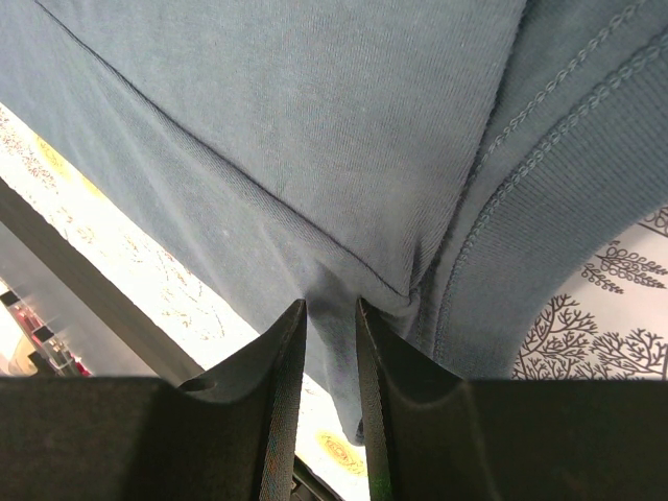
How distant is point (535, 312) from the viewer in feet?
0.345

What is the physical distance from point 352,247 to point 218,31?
0.240 ft

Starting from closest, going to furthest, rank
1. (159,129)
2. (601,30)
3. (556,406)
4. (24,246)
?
(556,406), (601,30), (159,129), (24,246)

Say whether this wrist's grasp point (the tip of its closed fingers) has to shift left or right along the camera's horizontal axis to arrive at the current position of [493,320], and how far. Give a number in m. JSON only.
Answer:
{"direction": "right", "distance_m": 0.045}

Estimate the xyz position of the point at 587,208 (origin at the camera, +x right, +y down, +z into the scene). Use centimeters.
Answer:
(5.2, -1.0, 8.3)

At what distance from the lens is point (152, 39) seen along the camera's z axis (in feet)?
0.440

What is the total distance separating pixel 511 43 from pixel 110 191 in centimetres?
20.2

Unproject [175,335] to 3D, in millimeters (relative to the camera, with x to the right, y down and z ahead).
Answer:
(-120, 61, 310)

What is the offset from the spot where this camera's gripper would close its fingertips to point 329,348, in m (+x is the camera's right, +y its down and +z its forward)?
(-0.001, 0.017, 0.012)

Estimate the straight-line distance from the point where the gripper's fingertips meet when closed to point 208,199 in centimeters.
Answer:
6.7

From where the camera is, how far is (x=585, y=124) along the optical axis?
75mm

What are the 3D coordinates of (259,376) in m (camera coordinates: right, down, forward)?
(-0.015, 0.024, 0.080)

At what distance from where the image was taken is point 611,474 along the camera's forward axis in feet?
0.096

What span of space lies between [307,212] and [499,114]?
6.6cm

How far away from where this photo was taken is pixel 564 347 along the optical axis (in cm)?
11.1

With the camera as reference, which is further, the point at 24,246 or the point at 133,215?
the point at 24,246

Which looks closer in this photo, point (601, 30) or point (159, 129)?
point (601, 30)

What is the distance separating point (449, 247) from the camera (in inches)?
4.22

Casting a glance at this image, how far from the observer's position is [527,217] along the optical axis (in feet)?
0.296

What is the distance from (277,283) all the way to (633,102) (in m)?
0.130

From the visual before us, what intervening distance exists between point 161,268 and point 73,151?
0.263 feet

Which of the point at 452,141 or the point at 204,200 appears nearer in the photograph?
the point at 452,141

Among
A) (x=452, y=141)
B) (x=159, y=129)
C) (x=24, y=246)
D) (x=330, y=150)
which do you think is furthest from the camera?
(x=24, y=246)

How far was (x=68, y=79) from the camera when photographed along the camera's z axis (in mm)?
180

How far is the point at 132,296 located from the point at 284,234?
0.766 ft

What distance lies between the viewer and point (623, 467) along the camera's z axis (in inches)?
1.17

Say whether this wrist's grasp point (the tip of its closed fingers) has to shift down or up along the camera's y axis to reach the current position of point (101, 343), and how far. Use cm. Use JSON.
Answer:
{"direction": "down", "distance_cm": 9.4}
